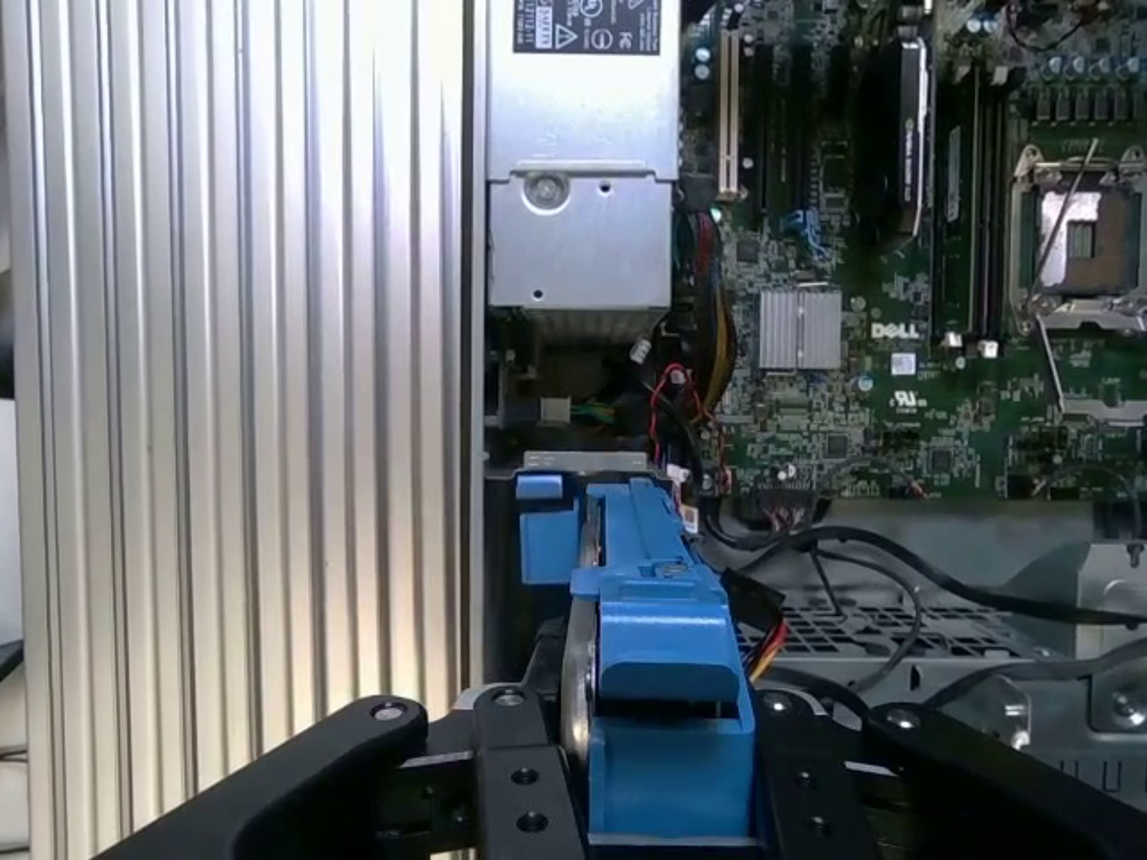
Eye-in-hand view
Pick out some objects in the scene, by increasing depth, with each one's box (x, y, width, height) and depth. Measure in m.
1. silver power supply: [486, 0, 193, 342], 0.242 m
2. black cable: [923, 638, 224, 72], 0.276 m
3. black cable: [767, 665, 102, 53], 0.314 m
4. black cable: [642, 382, 62, 100], 0.333 m
5. green computer motherboard: [715, 0, 432, 498], 0.377 m
6. black cable: [701, 498, 73, 54], 0.399 m
7. corrugated metal panel: [2, 0, 469, 858], 0.407 m

